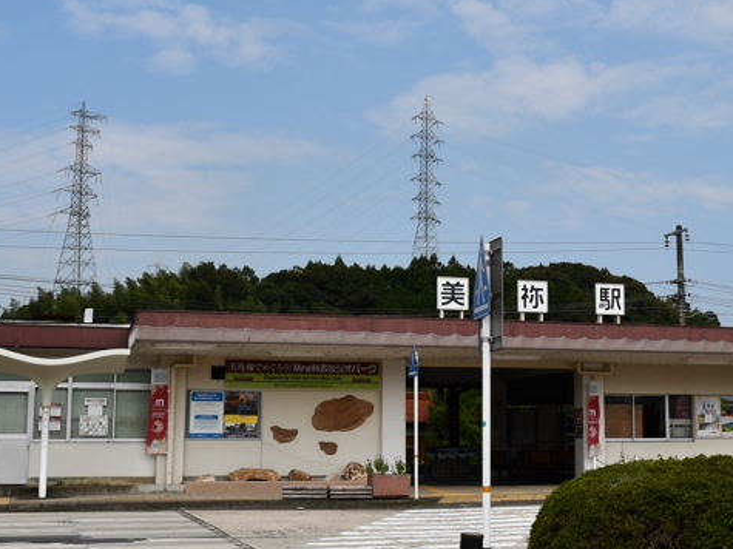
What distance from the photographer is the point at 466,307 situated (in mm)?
31700

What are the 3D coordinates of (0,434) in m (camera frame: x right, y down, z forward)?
(-8.49, 3.74, 30.30)

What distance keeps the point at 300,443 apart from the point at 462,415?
24432mm

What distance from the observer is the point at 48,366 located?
27.0 metres

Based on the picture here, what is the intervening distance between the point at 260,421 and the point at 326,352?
2531mm

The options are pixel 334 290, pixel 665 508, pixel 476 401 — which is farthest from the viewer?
pixel 334 290

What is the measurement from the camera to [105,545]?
18.1 meters

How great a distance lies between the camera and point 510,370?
3812 centimetres

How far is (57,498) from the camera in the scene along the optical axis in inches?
1091

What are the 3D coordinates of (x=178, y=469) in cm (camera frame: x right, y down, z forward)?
(-445, 468, 3040)

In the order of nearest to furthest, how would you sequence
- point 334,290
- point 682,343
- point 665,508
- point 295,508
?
point 665,508 → point 295,508 → point 682,343 → point 334,290

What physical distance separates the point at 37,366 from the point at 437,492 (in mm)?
9803

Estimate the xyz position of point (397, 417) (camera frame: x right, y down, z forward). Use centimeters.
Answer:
(82, 368, 3185)

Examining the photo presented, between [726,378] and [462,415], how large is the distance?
21.5m

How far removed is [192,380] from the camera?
3077 centimetres

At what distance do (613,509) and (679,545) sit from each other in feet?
2.17

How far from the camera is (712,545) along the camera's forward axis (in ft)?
22.5

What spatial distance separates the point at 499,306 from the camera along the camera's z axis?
33.3ft

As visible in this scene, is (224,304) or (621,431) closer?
(621,431)

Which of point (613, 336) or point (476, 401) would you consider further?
point (476, 401)

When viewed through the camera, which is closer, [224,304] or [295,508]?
[295,508]

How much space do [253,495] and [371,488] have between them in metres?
2.70

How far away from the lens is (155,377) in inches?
1203
